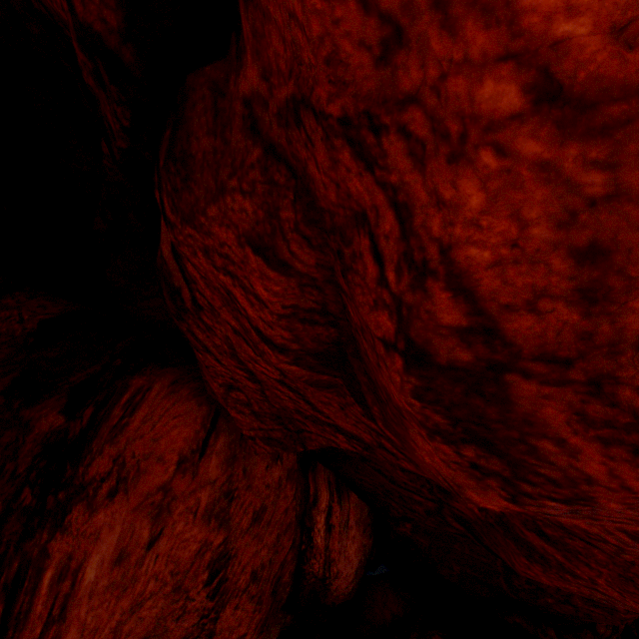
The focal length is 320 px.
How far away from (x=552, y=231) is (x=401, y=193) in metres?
0.51

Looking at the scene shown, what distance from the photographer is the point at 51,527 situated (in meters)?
4.28

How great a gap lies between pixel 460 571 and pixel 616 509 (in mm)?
6809

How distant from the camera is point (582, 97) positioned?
2.49ft

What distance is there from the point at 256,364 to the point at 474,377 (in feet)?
7.85

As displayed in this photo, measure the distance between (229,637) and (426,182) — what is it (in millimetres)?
7011

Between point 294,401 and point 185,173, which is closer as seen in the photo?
point 185,173

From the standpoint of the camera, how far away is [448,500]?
4.62 metres

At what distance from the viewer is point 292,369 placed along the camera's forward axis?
105 inches

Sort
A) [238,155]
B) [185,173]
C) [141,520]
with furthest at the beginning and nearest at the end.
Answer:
1. [141,520]
2. [185,173]
3. [238,155]

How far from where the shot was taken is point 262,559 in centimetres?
544

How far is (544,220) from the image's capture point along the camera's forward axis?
36.9 inches

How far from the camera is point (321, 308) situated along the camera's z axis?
7.24 ft

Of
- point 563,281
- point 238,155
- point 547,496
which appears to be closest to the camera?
point 563,281

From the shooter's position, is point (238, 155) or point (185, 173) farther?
point (185, 173)

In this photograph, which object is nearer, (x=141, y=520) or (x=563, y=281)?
(x=563, y=281)

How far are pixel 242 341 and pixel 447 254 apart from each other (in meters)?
2.40

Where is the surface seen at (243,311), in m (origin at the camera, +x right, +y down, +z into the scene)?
(-0.61, -0.07, 2.56)

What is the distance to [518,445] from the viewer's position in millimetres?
1354

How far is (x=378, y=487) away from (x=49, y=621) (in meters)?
4.97

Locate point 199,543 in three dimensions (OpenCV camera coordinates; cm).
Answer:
(-183, 342, 487)

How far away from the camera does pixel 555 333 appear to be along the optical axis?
1.07 m

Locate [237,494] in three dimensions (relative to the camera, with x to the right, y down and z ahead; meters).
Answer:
(-1.35, 2.87, 5.23)
